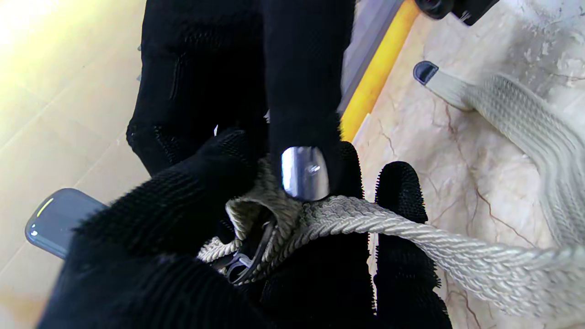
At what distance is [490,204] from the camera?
0.662 feet

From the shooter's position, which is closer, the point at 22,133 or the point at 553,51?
the point at 553,51

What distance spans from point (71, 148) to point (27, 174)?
0.061 meters

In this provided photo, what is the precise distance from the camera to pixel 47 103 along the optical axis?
35.8cm

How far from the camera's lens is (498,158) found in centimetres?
21.9

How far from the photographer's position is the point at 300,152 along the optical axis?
0.225 ft

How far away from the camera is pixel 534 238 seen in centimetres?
16.1

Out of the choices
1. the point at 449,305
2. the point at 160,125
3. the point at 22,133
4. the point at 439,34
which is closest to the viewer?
the point at 160,125

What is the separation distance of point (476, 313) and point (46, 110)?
544 mm

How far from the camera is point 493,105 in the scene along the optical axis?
9.56 inches

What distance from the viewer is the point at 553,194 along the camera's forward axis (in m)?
0.166

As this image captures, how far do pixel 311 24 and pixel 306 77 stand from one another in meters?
0.013

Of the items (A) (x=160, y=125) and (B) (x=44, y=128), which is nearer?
(A) (x=160, y=125)

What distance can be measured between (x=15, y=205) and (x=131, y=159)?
14.8 cm

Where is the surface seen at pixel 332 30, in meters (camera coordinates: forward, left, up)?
(0.064, -0.012, 0.036)

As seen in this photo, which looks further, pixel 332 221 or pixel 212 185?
pixel 332 221

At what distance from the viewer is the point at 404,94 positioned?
0.483m

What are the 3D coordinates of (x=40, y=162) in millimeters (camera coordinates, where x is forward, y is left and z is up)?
(342, 341, 15)

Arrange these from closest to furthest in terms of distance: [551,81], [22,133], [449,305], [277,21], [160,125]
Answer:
[277,21] → [160,125] → [449,305] → [551,81] → [22,133]

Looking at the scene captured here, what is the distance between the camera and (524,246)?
0.164m

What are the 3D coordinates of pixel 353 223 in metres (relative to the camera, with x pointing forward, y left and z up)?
(0.100, -0.027, -0.020)

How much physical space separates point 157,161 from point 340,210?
0.244ft

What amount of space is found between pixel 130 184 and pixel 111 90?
0.508ft
